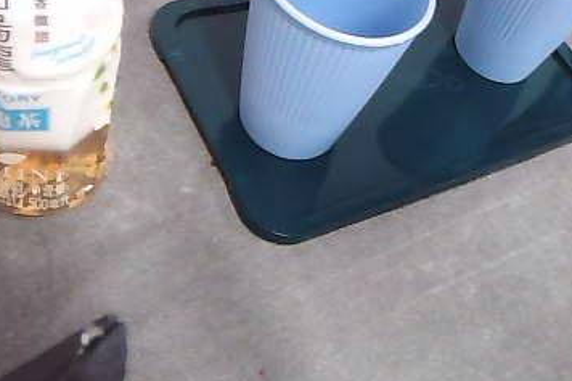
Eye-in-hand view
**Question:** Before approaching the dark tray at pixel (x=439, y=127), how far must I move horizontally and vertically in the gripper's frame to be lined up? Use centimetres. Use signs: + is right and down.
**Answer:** [4.4, 6.5]

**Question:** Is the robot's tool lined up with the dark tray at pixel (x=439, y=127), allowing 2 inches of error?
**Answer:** no

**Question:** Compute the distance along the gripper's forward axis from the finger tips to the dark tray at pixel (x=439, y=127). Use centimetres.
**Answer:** 30.9

